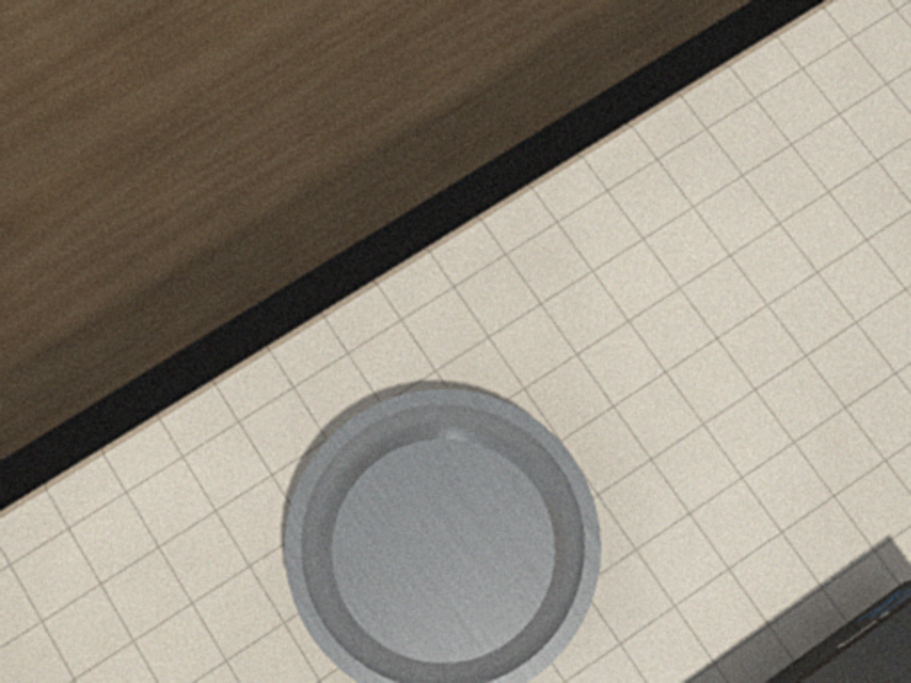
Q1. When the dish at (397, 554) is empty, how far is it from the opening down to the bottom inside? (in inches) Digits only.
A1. 0.4

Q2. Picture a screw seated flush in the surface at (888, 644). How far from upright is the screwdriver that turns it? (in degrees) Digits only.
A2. 0

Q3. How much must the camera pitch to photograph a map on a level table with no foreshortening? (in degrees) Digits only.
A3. 16

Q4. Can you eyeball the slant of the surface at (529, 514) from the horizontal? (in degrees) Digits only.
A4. 0

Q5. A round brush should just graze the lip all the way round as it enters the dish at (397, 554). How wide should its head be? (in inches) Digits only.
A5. 2.2

